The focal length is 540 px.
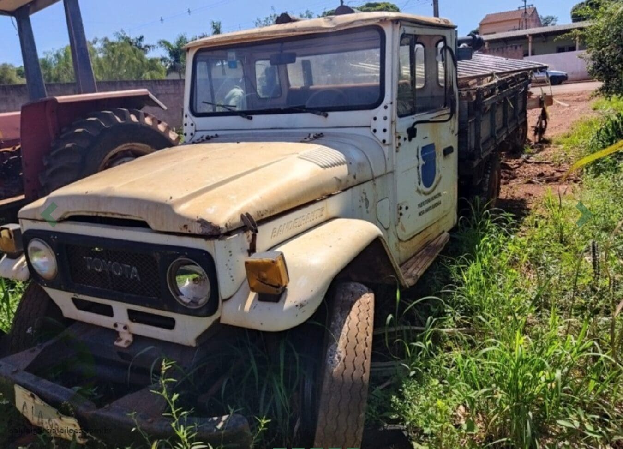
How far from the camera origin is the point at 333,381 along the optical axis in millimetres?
2242

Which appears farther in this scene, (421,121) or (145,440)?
(421,121)

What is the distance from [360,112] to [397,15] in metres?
0.62

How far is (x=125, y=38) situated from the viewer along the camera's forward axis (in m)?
37.7

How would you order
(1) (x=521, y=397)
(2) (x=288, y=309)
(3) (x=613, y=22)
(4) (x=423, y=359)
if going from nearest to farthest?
(2) (x=288, y=309)
(1) (x=521, y=397)
(4) (x=423, y=359)
(3) (x=613, y=22)

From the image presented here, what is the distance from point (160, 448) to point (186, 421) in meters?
0.18

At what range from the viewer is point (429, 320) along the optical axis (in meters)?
3.13

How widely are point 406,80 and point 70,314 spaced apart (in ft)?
8.02

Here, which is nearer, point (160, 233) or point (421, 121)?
point (160, 233)

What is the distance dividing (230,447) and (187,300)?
625mm

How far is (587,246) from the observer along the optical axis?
3.79m

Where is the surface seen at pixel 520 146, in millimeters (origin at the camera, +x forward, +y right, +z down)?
(8016, 3075, -1155)

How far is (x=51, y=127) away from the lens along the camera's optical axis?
4.84m

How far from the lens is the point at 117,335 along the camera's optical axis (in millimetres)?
2834

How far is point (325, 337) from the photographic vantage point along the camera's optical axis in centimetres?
248

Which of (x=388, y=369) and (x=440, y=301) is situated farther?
(x=440, y=301)

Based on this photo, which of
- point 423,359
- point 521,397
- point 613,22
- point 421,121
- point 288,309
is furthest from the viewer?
point 613,22

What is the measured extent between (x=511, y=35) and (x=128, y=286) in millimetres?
36546

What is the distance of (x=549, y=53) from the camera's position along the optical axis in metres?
34.4

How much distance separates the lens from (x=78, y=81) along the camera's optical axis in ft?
23.0

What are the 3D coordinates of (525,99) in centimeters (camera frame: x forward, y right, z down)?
(741, 291, -170)

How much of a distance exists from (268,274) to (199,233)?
33cm

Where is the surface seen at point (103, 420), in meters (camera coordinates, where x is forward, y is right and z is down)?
(2.23, -0.85, 0.80)
